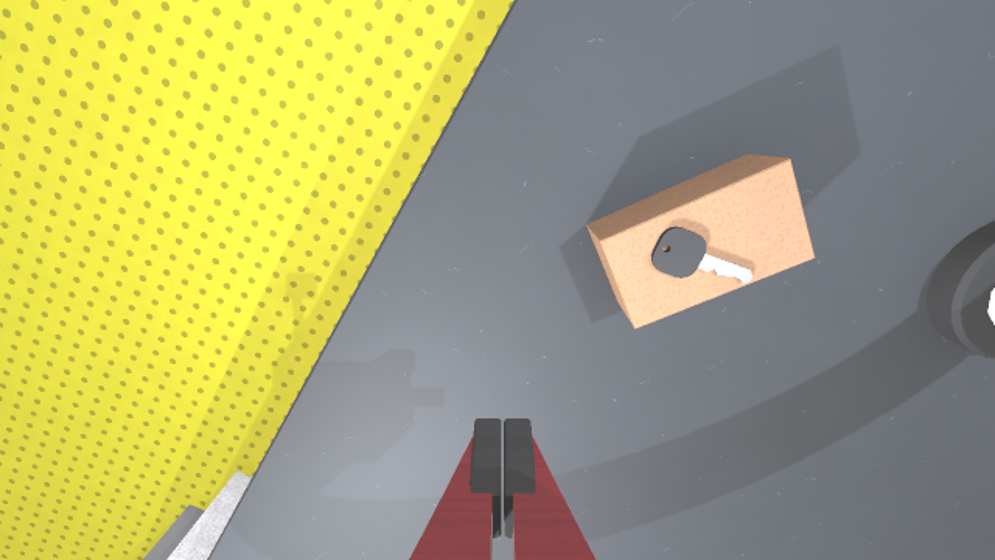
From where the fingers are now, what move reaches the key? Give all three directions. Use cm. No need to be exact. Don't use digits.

right ten centimetres, up two centimetres, forward eleven centimetres

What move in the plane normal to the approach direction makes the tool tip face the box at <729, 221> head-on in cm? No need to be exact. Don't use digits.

right twelve centimetres, up four centimetres

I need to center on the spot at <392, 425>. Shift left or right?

left

